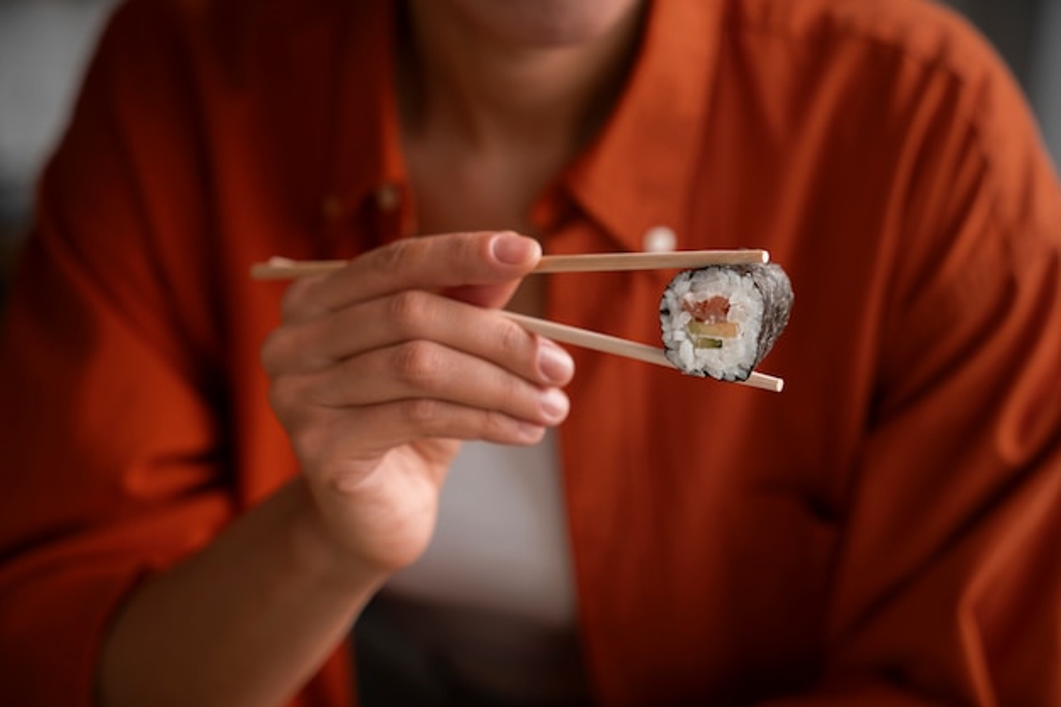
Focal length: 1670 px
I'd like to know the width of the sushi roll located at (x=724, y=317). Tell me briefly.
The estimated width of the sushi roll located at (x=724, y=317) is 3.6 centimetres.

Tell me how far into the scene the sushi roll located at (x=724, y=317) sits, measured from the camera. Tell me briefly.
In this image, the depth of the sushi roll located at (x=724, y=317) is roughly 53.1 centimetres.

